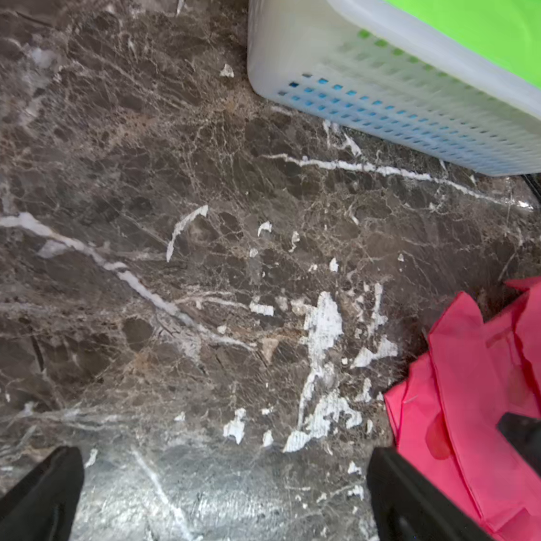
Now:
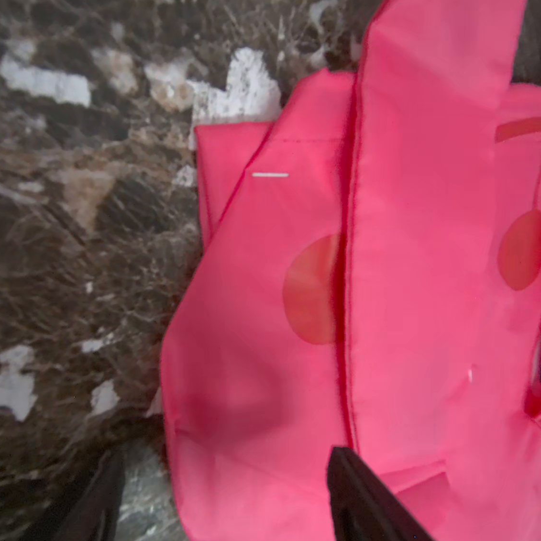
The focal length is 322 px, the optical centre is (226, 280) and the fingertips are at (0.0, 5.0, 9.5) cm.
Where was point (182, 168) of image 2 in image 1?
[301, 337]
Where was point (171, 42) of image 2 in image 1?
[299, 292]
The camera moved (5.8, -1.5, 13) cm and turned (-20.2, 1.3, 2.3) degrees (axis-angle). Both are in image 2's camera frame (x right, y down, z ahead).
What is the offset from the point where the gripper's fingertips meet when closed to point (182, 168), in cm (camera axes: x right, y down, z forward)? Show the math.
Same point in image 1: (301, 337)
Lens distortion: small
Without the rotation = (301, 337) rotated by (20.2, -1.3, -2.3) degrees = (293, 219)
Disparity in x = 293 - 182 = 111 px
Pixels from centre = 293 - 226 = 67 px
Depth = (focal length * move right - pixels from centre * move ahead) / disparity = (322 * 5.8 - 67 * 13) / 111 = (1867.6 - 871) / 111 = 996.6 / 111 = 9.0 cm
Right of the camera ~ -1.2 cm
Down from the camera ~ -2.9 cm
Offset = (right, down, depth) - fingertips = (-1.2, -2.9, 9.0) - (0.0, 5.0, 9.5) = (-1.2, -7.9, -0.5) cm
Would the fingertips close on that exact spot? no
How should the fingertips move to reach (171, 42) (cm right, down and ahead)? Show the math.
Same point in image 1: (299, 292)
Lens distortion: small, but non-square pixels can throw off triangulation
Depth by eye ~ 8.2 cm
Right of the camera ~ -1.4 cm
Down from the camera ~ -5.7 cm
Offset = (right, down, depth) - fingertips = (-1.4, -5.7, 8.2) - (0.0, 5.0, 9.5) = (-1.4, -10.7, -1.3) cm
Would the fingertips close on that exact spot? no
